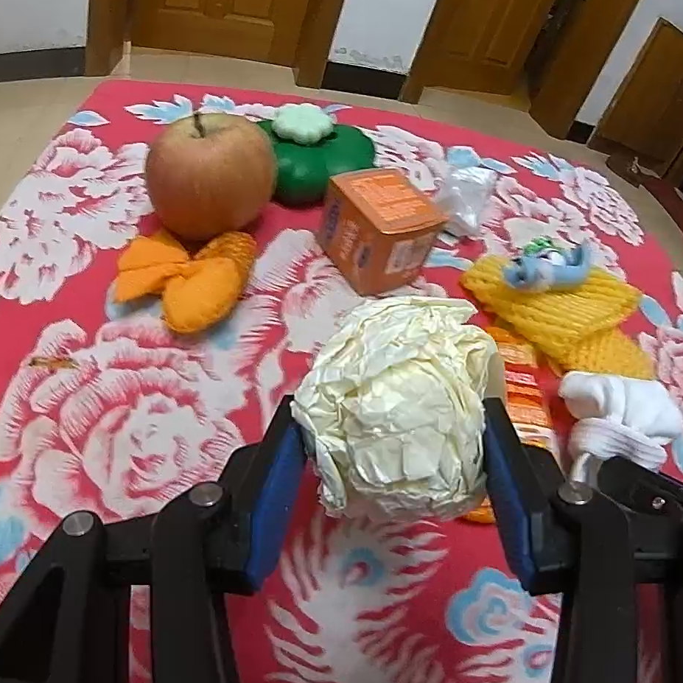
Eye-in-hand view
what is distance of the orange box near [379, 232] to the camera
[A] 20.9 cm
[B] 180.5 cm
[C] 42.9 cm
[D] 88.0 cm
A
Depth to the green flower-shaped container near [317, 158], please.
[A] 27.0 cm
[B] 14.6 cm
A
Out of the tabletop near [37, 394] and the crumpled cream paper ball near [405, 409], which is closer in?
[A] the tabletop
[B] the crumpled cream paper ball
B
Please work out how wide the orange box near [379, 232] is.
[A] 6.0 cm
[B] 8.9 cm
A
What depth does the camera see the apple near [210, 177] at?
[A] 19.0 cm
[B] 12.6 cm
A
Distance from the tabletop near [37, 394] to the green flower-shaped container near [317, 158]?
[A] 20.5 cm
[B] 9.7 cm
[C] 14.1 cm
A
